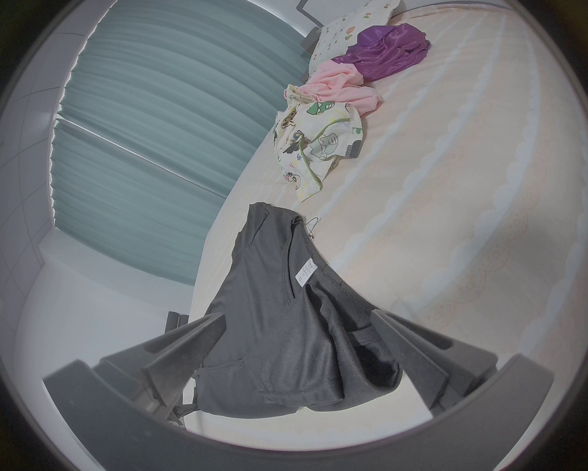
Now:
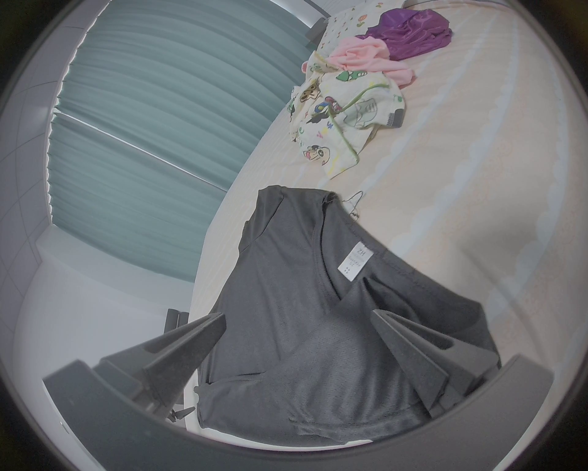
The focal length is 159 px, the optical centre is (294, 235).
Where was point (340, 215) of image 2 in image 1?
[302, 235]
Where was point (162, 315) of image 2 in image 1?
[162, 317]
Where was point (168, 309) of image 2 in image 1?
[169, 312]
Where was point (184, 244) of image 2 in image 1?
[184, 249]
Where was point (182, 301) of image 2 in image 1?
[181, 303]
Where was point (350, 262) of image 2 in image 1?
[303, 273]
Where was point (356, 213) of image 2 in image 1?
[312, 235]
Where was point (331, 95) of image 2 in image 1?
[301, 129]
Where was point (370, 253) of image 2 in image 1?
[315, 267]
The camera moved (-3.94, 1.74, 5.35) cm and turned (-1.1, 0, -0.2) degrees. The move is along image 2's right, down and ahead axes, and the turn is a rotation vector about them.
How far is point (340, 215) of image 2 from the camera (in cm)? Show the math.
In image 1: (302, 235)
Lens distortion: small
Corrected for the turn = (302, 235) rotated by (1.1, 0, 0.2) degrees = (302, 232)
Disparity in x = 302 - 340 = -38 px
Pixels from centre = 302 - 294 = 8 px
Depth = (focal length × move right - pixels from centre × move ahead) / disparity = (159 × (-3.94) - 8 × 5.35) / (-38) = (-626.46 - 42.8) / (-38) = -669.26 / (-38) = 17.6 cm
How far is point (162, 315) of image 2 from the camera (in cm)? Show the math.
In image 1: (162, 317)
Lens distortion: too large to triangulate
Depth by eye ≈ 160.3 cm
